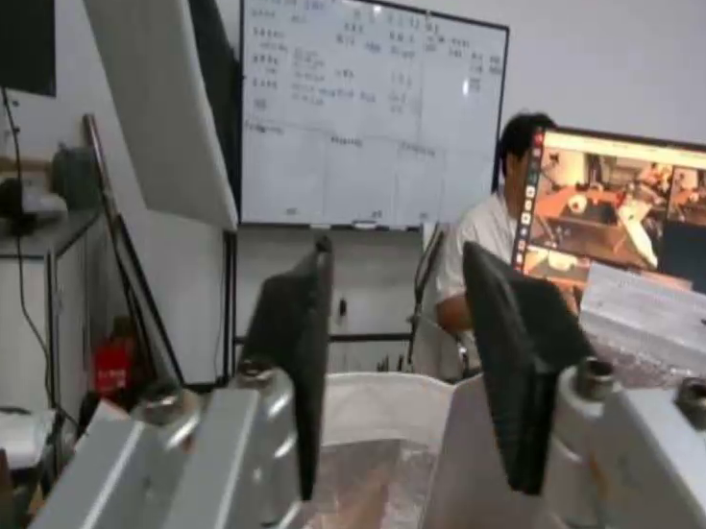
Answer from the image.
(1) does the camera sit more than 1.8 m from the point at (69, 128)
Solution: yes
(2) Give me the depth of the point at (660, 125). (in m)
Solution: roughly 3.35 m
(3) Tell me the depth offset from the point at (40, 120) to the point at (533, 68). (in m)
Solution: roughly 0.59 m
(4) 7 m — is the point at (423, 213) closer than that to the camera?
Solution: yes
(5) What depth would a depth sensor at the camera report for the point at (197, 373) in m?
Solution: roughly 2.94 m
